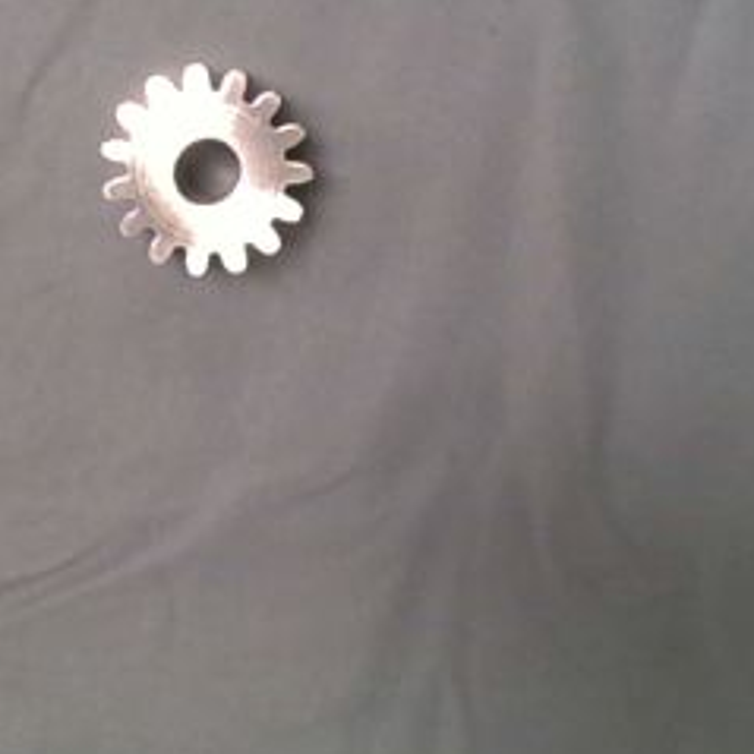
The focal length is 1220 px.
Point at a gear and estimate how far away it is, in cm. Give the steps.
Location: (190, 121)
Edges: (136, 99), (279, 241)
Apparent span = sqrt((279 - 136)^2 + (241 - 99)^2) = 202 px
Real span ≈ 4.9 cm
Distance from the camera = focal length * real span / apparent span = 1220 * 4.9 / 202 = 29.6 cm
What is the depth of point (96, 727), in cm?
35.0
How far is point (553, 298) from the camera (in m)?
0.331
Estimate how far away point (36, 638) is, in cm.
34.4
